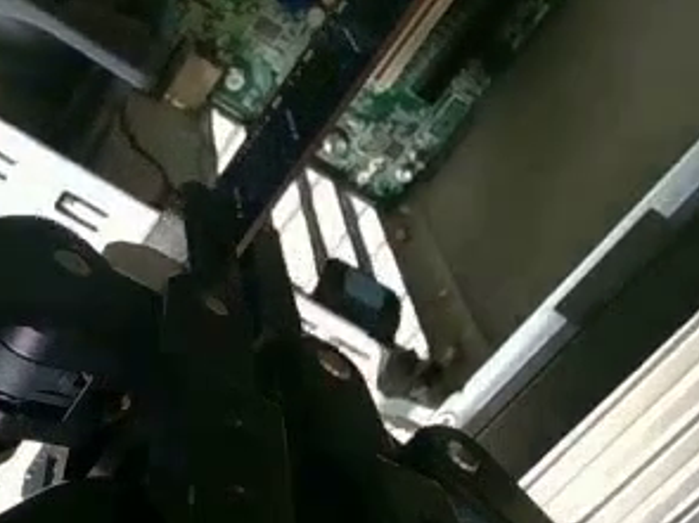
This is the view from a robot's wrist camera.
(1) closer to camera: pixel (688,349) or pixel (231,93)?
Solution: pixel (231,93)
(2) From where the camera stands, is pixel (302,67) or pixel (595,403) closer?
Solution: pixel (302,67)
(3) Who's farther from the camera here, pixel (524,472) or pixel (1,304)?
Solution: pixel (524,472)
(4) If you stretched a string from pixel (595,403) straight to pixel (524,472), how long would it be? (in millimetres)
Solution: approximately 25 mm
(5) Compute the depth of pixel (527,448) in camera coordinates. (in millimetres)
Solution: approximately 240 mm
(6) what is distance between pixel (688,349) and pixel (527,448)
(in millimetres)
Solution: approximately 235 mm
